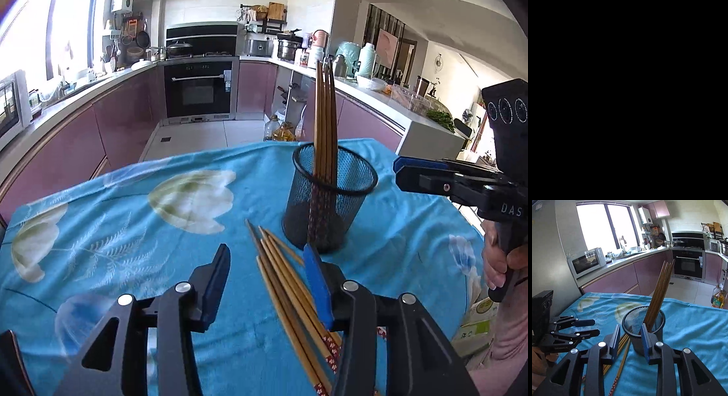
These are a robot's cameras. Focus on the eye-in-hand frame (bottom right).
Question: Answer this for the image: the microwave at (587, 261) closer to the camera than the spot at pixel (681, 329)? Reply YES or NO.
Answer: NO

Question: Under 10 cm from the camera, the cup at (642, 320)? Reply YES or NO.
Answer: NO

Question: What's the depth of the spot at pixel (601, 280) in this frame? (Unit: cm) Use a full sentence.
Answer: Seen from the camera, the spot at pixel (601, 280) lies at a depth of 89.7 cm.

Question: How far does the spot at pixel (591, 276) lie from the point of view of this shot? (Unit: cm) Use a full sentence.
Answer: The camera sees the spot at pixel (591, 276) at a depth of 81.0 cm.

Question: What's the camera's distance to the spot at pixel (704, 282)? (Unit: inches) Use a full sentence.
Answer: The z-distance from the camera to the spot at pixel (704, 282) is 66.6 in.

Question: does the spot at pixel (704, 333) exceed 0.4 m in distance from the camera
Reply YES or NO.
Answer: NO

